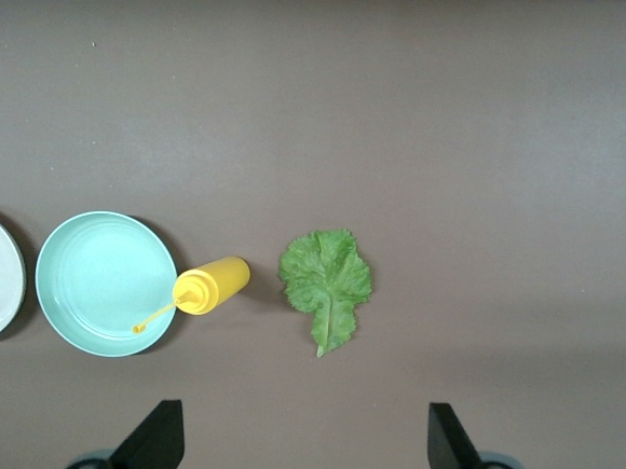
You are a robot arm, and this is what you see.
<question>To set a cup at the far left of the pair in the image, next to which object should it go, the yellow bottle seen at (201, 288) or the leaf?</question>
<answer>The yellow bottle</answer>
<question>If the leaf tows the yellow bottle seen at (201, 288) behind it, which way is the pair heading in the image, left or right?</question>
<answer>Right</answer>
